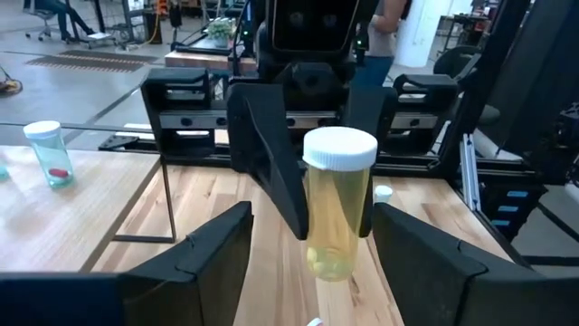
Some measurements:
lateral delta fingertips to the bottle at [337, 207]
Give it in inches.
=> 0.3 inches to the right
Along the hand's up/down axis, how far is the bottle at [337, 207] from the gripper's pointing line? Give it in inches.
=> 0.1 inches up
